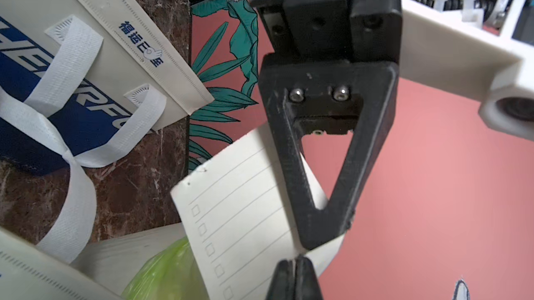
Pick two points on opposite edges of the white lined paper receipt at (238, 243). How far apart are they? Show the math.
Actual size ≈ 4.8 cm
Edge pixels: (195, 258), (293, 225)
Size in the image = sqrt((293 - 195)^2 + (258 - 225)^2) = 103 px
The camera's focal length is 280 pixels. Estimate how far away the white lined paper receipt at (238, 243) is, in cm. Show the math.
Distance = focal length * actual size / size in the image = 280 * 4.8 / 103 = 13.0 cm
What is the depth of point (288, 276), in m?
0.082
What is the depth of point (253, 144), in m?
0.143
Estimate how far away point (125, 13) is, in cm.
24.5
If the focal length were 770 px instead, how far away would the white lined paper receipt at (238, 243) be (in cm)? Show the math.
Distance = focal length * actual size / size in the image = 770 * 4.8 / 103 = 35.9 cm
